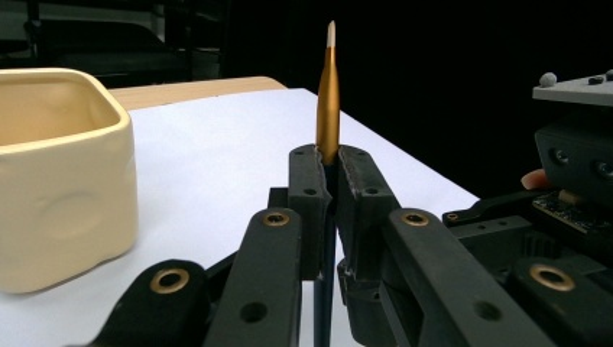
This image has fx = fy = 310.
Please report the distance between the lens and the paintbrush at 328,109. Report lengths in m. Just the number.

0.109

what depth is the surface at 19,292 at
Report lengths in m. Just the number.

0.187

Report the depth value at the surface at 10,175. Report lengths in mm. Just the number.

142

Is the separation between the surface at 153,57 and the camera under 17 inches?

No.

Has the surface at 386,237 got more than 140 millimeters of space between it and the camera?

No.

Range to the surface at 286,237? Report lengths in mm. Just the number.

67

